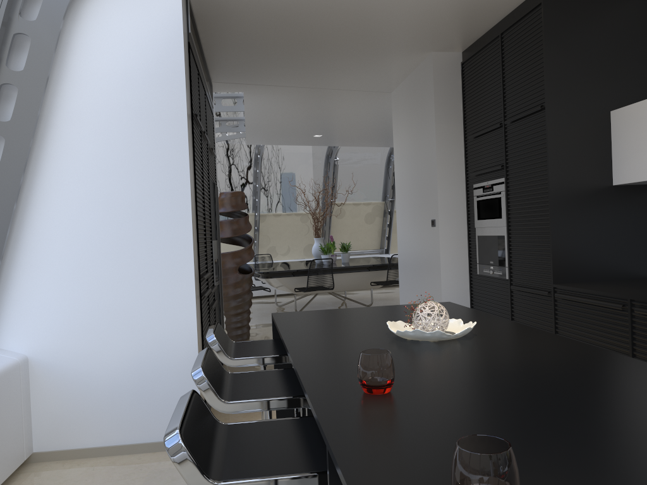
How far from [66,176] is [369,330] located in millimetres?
2096

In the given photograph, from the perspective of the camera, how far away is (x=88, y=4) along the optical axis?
331cm

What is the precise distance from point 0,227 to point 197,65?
1.81m

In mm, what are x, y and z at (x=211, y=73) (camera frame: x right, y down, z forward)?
(-1105, -1674, 5551)

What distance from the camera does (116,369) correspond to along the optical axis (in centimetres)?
335

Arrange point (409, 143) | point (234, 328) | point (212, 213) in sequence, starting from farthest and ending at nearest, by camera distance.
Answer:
point (234, 328), point (409, 143), point (212, 213)

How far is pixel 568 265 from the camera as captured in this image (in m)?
3.86

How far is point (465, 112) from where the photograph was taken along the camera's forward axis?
5.17 meters

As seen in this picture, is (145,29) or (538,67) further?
(538,67)

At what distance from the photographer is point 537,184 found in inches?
157

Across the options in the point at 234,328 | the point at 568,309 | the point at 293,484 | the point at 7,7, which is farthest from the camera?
the point at 234,328

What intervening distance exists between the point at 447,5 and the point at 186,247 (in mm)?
2583

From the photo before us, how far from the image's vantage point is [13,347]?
328 cm

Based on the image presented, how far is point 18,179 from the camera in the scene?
319cm

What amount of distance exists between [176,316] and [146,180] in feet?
2.76

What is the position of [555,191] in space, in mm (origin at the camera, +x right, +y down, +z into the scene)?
(1590, -353, 3837)

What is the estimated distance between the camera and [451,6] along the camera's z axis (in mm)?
4125

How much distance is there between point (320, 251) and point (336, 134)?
197 cm

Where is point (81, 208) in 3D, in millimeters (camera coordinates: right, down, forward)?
(-1434, -204, 3316)

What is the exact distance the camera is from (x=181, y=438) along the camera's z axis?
1.22 metres

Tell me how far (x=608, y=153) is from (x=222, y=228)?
431 cm

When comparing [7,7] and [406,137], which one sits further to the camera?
[406,137]
